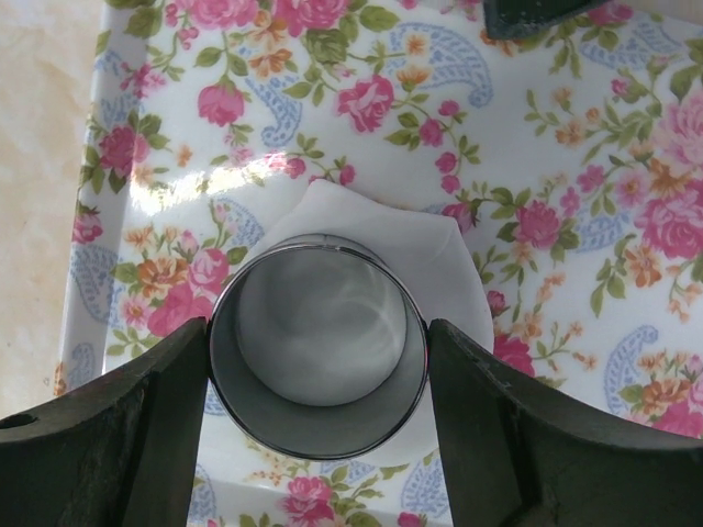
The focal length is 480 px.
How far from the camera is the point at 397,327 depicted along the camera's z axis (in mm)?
173

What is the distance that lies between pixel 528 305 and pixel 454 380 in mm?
80

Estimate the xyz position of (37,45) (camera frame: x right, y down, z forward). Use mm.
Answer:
(-107, -75, 158)

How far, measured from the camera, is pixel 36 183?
167mm

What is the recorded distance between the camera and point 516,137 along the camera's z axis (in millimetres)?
171

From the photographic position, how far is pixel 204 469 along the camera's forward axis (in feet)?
0.629

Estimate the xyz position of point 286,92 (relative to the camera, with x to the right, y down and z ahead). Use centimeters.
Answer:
(-2.3, -5.9, 16.3)

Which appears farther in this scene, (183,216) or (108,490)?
(183,216)

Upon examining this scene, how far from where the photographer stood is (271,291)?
0.168 m

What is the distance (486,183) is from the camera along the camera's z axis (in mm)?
173

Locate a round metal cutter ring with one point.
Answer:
(321, 422)

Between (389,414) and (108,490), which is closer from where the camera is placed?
(108,490)

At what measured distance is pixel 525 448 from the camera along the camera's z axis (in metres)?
0.075

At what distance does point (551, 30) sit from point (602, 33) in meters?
0.018

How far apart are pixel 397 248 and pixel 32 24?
14.7 cm

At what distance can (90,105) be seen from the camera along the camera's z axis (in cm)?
15.0

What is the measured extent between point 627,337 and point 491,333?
0.184ft
